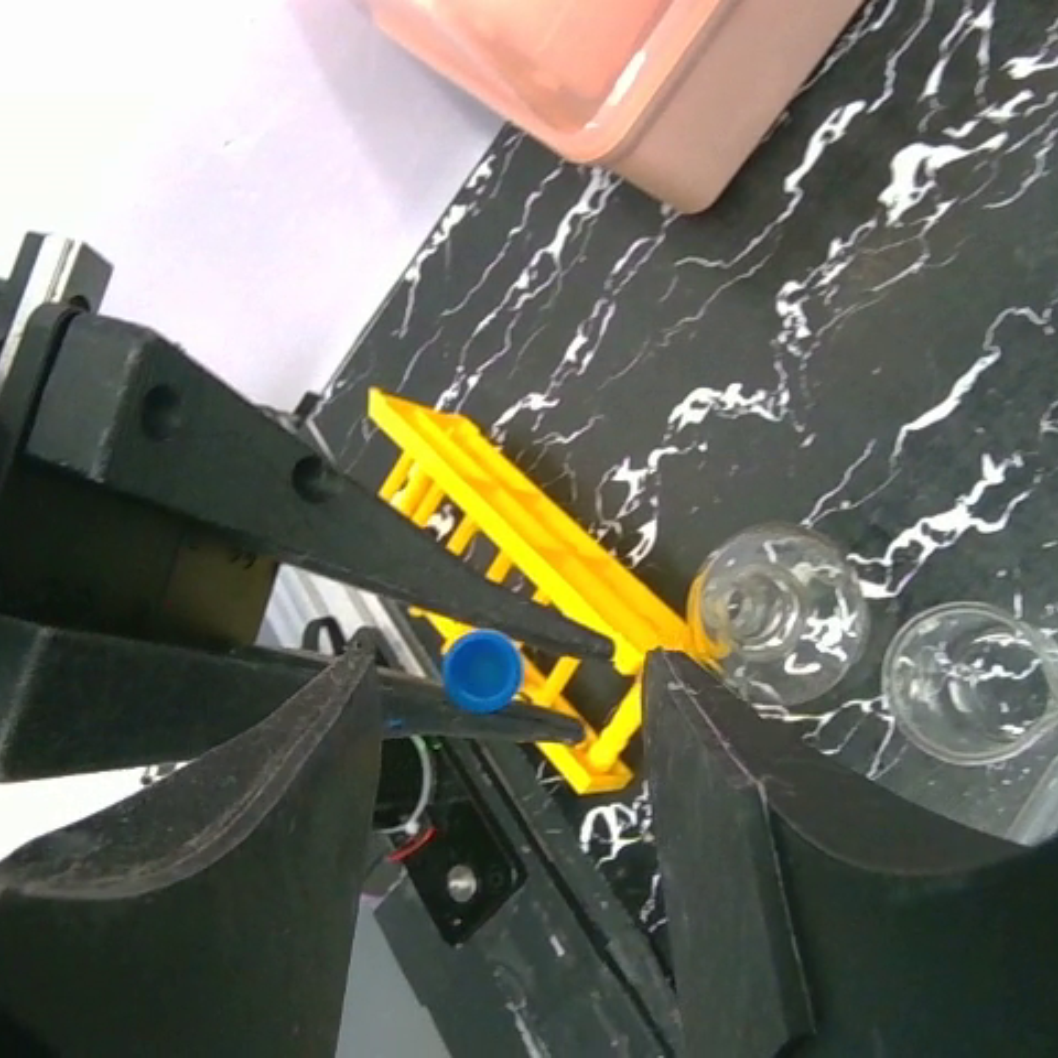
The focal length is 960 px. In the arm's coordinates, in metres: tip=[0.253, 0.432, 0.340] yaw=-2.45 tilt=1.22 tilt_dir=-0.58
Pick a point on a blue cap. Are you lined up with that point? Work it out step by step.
Blue cap: pixel (481, 666)
Where the gripper would land if lowered straight down: (989, 722)
Gap right in the picture ≈ -0.005 m
Gap up in the picture ≈ -0.001 m
Picture right, in the arm's axes = (cos(yaw), sin(yaw)) = (cos(-2.45), sin(-2.45)) = (-0.770, -0.638)
Picture up, in the arm's axes = (-sin(yaw), cos(yaw)) = (0.638, -0.770)
Move = gap right × picture right + gap up × picture up = -0.005 × (-0.770, -0.638) + (-0.001) × (0.638, -0.770) = (0.003, 0.004) m
Target = tip + move = (0.253, 0.432) + (0.003, 0.004) = (0.256, 0.436) m
Length of the move = √(0.003² + 0.004²) = 0.005 m
Lined up (within 0.02 m)? 0.005 < 0.02, so yes
